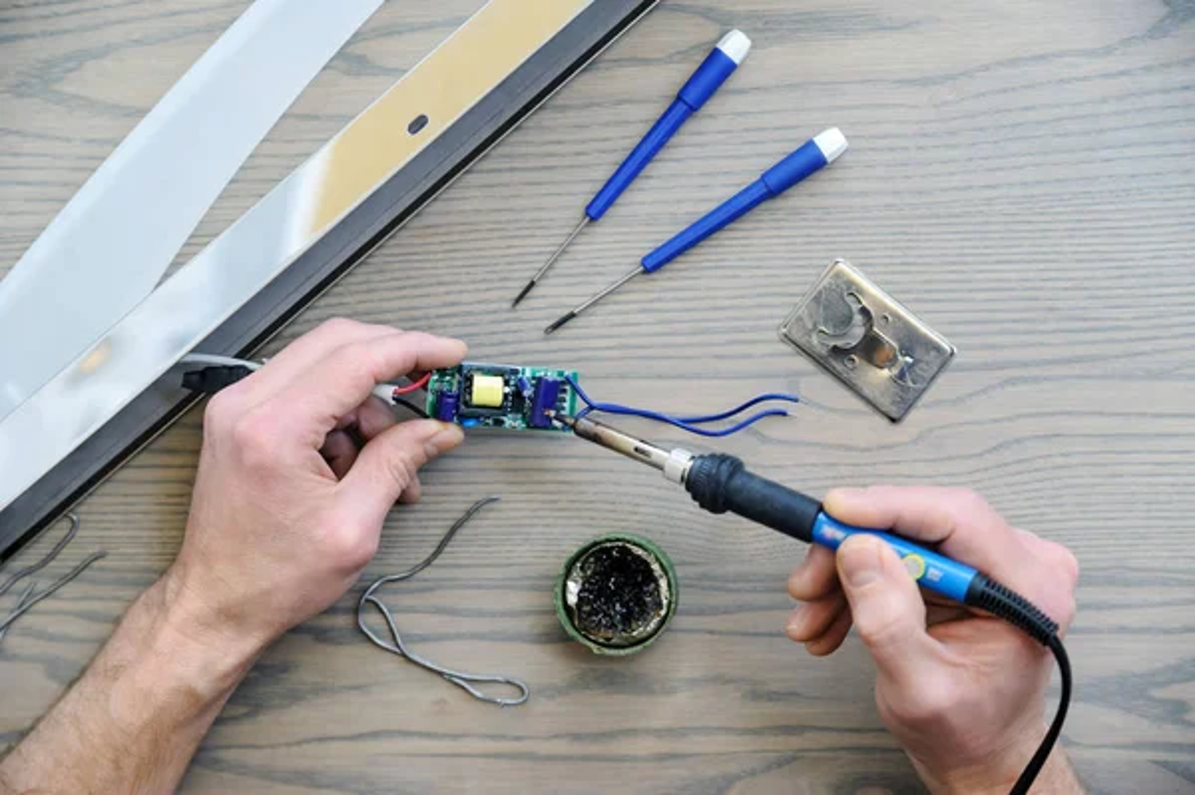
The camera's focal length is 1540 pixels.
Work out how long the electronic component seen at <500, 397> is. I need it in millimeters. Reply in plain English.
The longest side of the electronic component seen at <500, 397> is approximately 77 millimeters.
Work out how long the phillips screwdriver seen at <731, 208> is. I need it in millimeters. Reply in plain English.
The longest side of the phillips screwdriver seen at <731, 208> is approximately 189 millimeters.
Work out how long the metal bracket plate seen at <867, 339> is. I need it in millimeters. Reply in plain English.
The longest side of the metal bracket plate seen at <867, 339> is approximately 82 millimeters.
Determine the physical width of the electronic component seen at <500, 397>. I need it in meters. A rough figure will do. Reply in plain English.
Edge to edge, the electronic component seen at <500, 397> spans 0.03 meters.
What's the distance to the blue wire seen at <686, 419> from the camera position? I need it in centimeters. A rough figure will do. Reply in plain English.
From the viewpoint of this photo, the blue wire seen at <686, 419> is 83 centimeters away.
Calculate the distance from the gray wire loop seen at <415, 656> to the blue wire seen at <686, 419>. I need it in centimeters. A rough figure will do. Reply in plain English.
Taking depth into account, the gray wire loop seen at <415, 656> and the blue wire seen at <686, 419> are 19 centimeters apart.
